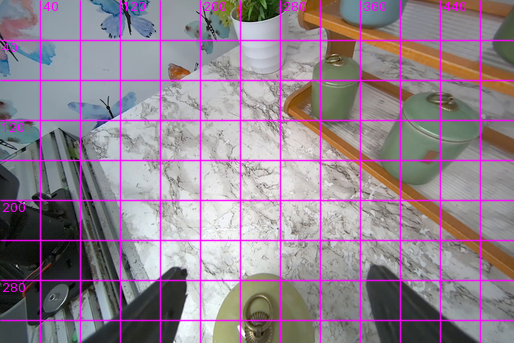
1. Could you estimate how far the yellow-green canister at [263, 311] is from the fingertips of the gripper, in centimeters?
7.4 cm.
